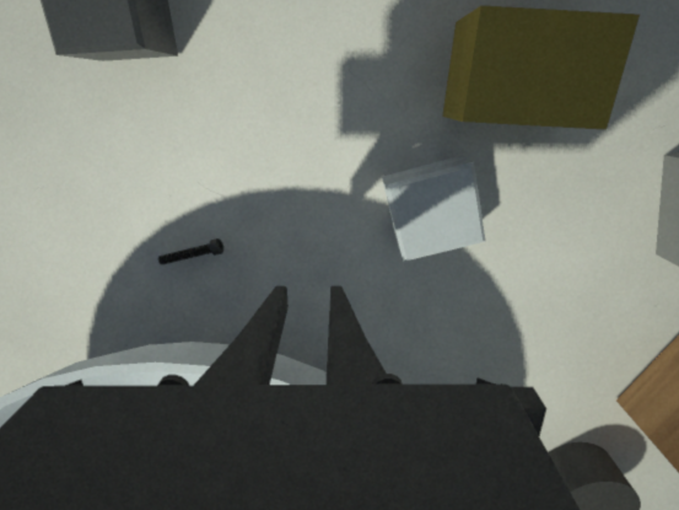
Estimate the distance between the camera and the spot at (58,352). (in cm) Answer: approx. 17.5 centimeters
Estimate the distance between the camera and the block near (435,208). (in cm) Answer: approx. 13.0 centimeters
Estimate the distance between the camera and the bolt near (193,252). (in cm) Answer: approx. 15.0 centimeters
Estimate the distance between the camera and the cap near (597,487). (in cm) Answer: approx. 17.1 centimeters
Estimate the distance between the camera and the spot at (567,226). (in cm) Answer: approx. 14.8 centimeters
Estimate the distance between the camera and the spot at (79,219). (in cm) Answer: approx. 15.1 centimeters
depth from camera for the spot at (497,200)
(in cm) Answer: approx. 14.5 centimeters
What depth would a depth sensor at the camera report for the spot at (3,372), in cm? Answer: approx. 18.0 centimeters
